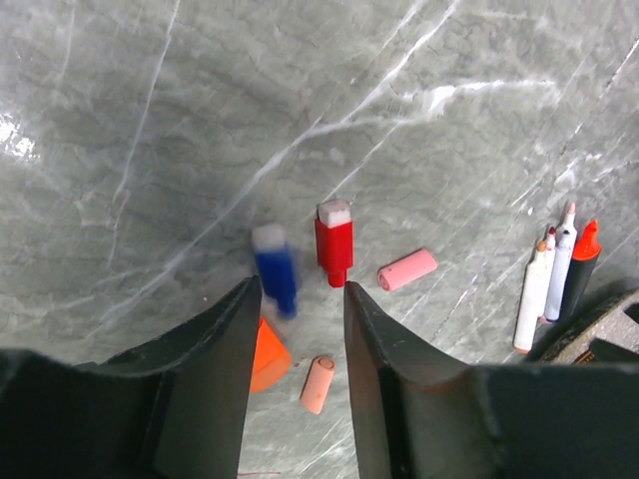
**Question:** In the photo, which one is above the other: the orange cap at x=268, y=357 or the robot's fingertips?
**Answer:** The robot's fingertips appear above the orange cap at x=268, y=357 in the photo.

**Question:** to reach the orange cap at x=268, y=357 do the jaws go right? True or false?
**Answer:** false

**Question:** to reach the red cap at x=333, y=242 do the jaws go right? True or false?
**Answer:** true

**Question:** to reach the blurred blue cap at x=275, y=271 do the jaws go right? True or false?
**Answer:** false

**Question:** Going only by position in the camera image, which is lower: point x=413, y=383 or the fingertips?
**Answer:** Point x=413, y=383 is lower in the camera image.

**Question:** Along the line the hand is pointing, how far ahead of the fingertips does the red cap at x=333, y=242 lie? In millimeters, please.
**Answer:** Something like 24 millimeters.

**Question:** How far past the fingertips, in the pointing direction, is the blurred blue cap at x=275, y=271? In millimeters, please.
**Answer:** 16 millimeters in the pointing direction.

